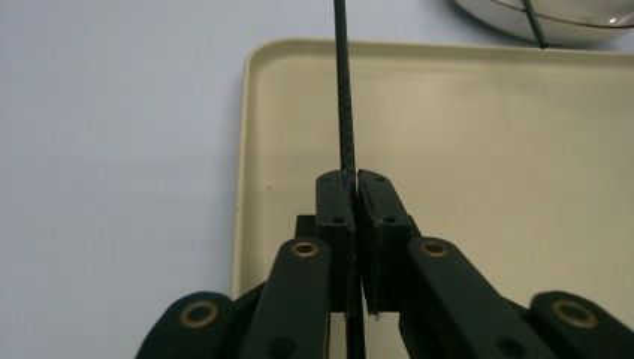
distant one of pixel (477, 231), pixel (66, 69):
pixel (66, 69)
pixel (112, 238) depth (from camera):
13.0cm
pixel (410, 89) distance from viewpoint:
21.3cm
pixel (130, 48) camera depth:
21.6cm
pixel (548, 234) distance from viewpoint:
15.1cm
